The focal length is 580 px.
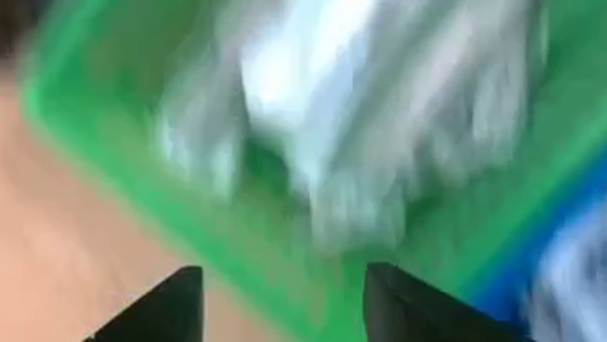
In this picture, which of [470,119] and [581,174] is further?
[470,119]

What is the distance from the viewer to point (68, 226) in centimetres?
19.9

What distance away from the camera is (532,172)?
0.129 metres

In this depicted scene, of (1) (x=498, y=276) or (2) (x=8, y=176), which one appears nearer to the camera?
(1) (x=498, y=276)

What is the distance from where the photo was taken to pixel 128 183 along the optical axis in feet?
0.452

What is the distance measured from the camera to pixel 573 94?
0.469 feet

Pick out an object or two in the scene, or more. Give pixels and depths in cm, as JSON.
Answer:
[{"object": "strip wrappers", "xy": [367, 33], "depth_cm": 14.6}]

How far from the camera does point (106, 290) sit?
198 millimetres

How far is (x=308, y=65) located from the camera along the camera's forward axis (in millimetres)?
152

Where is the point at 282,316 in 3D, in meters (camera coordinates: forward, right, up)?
(0.137, -0.005, -0.034)

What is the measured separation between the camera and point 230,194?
16.1 centimetres

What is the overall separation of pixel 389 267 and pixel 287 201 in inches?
2.94

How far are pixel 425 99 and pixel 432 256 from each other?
0.039 m

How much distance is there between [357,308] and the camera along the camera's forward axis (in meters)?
0.151

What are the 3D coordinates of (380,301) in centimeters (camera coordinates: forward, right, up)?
(9.9, 1.2, -2.2)

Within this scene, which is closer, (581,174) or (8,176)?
(581,174)

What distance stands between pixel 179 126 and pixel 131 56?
0.024m

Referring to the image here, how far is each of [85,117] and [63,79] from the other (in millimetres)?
11
